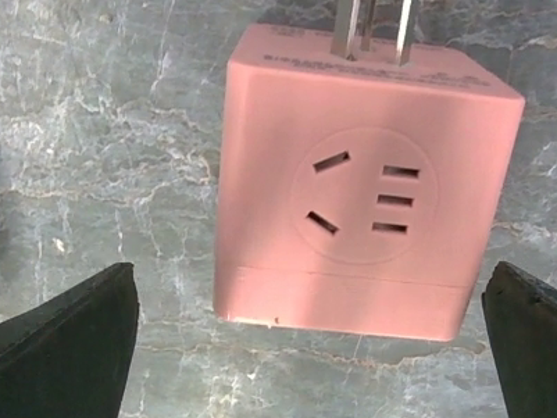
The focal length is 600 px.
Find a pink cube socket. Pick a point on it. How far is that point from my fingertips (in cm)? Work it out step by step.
Where the fingertips would meet: pixel (311, 275), depth ~ 15.0 cm
Pink cube socket: pixel (371, 121), depth ~ 11.8 cm
Forward = object depth - fingertip depth = 11.8 - 15.0 = -3.2 cm
Right of the fingertips ~ 1.2 cm
Down from the fingertips ~ -3.4 cm
Distance = sqrt(forward**2 + right**2 + down**2) = sqrt((-3.2)**2 + 1.2**2 + (-3.4)**2) = 4.8 cm
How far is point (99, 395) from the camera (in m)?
0.12
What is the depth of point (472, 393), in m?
0.22
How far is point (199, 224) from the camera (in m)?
0.19
